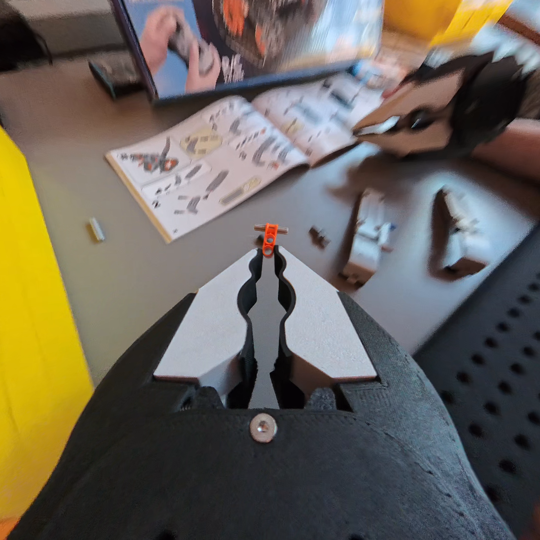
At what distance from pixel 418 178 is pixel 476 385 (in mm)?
234

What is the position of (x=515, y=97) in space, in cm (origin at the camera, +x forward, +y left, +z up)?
(22.4, -24.3, 17.0)

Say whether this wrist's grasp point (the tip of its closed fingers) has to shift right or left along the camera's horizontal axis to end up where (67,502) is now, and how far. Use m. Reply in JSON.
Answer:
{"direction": "left", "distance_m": 0.036}

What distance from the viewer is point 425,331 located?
200 mm

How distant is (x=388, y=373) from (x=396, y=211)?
9.44 inches

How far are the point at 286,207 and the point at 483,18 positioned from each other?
62.8cm

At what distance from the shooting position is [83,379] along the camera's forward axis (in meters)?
0.142

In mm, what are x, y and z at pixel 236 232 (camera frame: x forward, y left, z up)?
(217, 32, 36)

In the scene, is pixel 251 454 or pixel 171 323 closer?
pixel 251 454

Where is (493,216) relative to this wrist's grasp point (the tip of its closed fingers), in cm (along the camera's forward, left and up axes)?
(12.0, -27.0, 5.0)

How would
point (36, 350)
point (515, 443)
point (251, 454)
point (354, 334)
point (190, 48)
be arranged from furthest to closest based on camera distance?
1. point (190, 48)
2. point (515, 443)
3. point (36, 350)
4. point (354, 334)
5. point (251, 454)

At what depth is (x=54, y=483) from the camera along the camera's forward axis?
0.046 meters

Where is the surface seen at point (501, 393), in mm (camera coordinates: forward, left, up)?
(165, -169, -90)

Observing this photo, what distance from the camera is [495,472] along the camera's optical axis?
143 mm

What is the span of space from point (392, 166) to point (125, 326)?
33.7 cm

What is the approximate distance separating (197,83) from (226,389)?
0.296 m

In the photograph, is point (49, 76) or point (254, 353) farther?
point (49, 76)

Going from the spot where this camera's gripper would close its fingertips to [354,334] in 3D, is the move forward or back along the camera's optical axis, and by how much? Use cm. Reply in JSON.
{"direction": "back", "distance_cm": 7.6}

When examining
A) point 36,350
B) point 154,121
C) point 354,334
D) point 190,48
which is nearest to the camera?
point 354,334

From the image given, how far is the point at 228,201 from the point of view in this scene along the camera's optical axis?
22.4cm

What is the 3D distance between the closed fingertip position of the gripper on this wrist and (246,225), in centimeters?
7.8

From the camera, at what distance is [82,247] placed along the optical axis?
0.190m

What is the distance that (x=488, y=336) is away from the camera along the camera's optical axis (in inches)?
7.26

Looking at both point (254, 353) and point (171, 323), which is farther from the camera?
point (254, 353)

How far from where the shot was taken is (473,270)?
0.721ft

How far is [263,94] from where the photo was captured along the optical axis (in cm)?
29.6

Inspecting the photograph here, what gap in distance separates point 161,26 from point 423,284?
1.135ft
